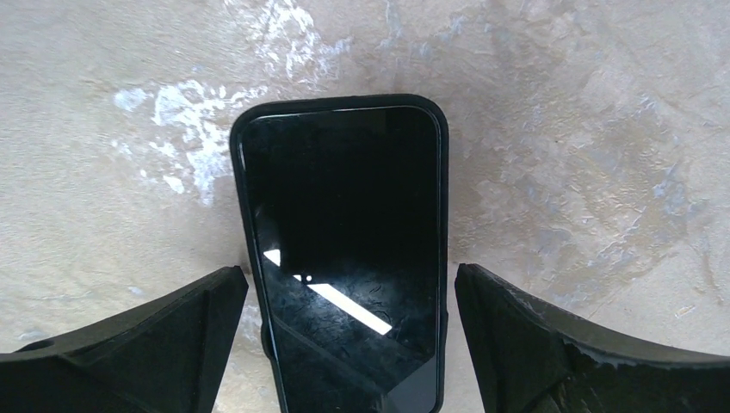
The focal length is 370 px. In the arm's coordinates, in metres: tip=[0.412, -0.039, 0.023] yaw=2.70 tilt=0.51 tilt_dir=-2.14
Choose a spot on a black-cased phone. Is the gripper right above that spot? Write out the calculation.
Black-cased phone: pixel (344, 215)
Where the gripper would land: (351, 272)
Gap right in the image ≈ -0.003 m
Gap up in the image ≈ 0.025 m
Image right, in the arm's axes = (cos(yaw), sin(yaw)) = (cos(2.70), sin(2.70)) = (-0.904, 0.427)
Image up, in the arm's axes = (-sin(yaw), cos(yaw)) = (-0.427, -0.904)
Move = gap right · image right + gap up · image up = -0.003 · (-0.904, 0.427) + 0.025 · (-0.427, -0.904) = (-0.008, -0.024) m
Goal = tip + move = (0.412, -0.039) + (-0.008, -0.024) = (0.404, -0.063) m
Distance to move = √((-0.008)² + (-0.024)²) = 0.025 m
Lined up (within 0.02 m)? 0.025 ≥ 0.02, so no
